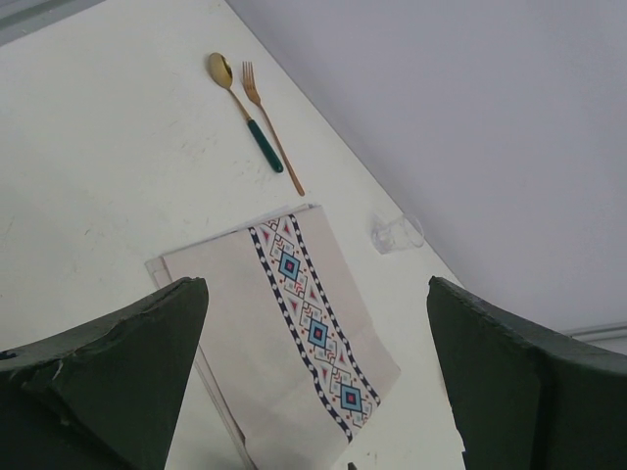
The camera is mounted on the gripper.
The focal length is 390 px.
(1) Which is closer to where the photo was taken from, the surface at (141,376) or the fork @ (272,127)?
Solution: Going with the surface at (141,376).
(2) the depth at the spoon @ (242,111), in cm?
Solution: Somewhere near 54.8 cm.
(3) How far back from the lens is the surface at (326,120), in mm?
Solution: About 711 mm from the camera.
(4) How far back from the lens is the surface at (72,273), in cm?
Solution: Depth: 32.6 cm.
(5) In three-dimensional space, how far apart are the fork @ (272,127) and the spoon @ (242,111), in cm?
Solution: approx 5.5 cm
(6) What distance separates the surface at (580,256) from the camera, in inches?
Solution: The camera is 30.9 in from the surface at (580,256).
